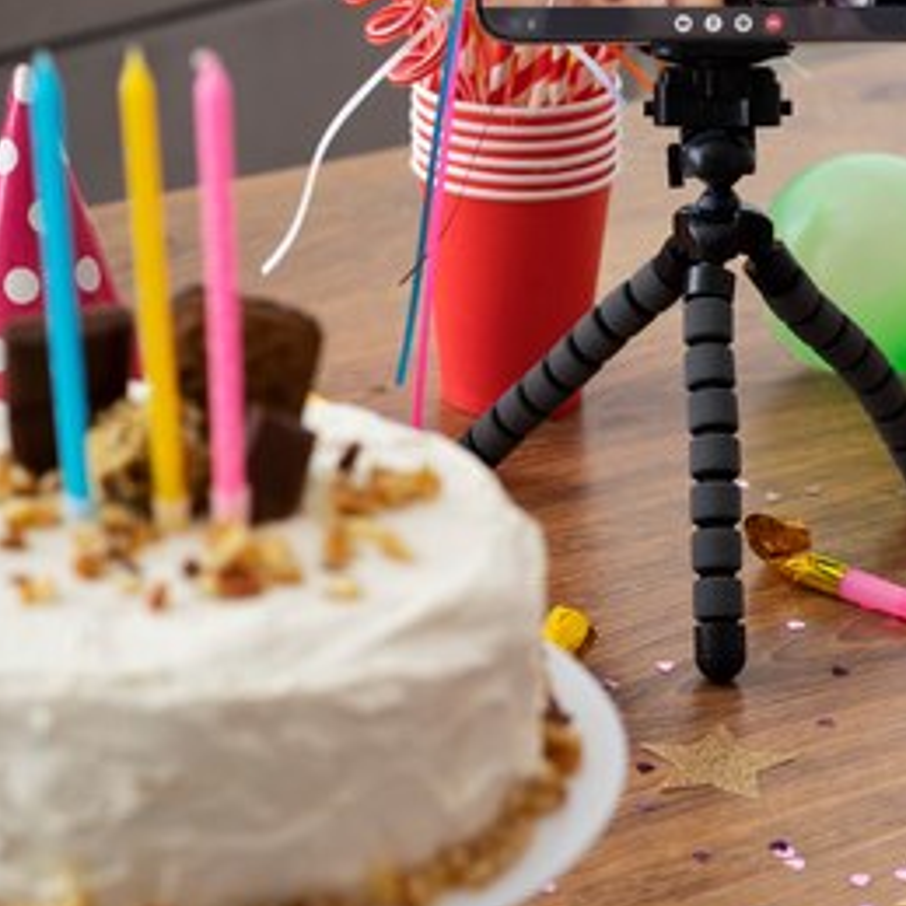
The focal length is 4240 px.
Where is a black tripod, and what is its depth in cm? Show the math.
Position in the image: (708, 299)
Endpoints: (694, 47), (736, 676)
Span in the image = √((736 − 694)² + (676 − 47)²) = 630 px
Physical span ≈ 19.4 cm
Depth = focal length × physical span ÷ span in the image = 4240 × 19.4 ÷ 630 = 130.6 cm
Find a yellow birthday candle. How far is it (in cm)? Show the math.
Position in the image: (152, 288)
Endpoints: (134, 47), (173, 529)
Span in the image = √((173 − 134)² + (529 − 47)²) = 484 px
Physical span ≈ 10.7 cm
Depth = focal length × physical span ÷ span in the image = 4240 × 10.7 ÷ 484 = 93.7 cm
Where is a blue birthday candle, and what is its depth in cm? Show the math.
Position in the image: (61, 285)
Endpoints: (43, 54), (78, 515)
Span in the image = √((78 − 43)² + (515 − 54)²) = 462 px
Physical span ≈ 10.4 cm
Depth = focal length × physical span ÷ span in the image = 4240 × 10.4 ÷ 462 = 95.4 cm
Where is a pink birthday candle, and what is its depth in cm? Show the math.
Position in the image: (222, 288)
Endpoints: (211, 54), (232, 522)
Span in the image = √((232 − 211)² + (522 − 54)²) = 468 px
Physical span ≈ 10.2 cm
Depth = focal length × physical span ÷ span in the image = 4240 × 10.2 ÷ 468 = 92.4 cm
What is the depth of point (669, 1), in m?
1.264
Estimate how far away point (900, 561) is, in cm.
129.8
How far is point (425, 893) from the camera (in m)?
0.933
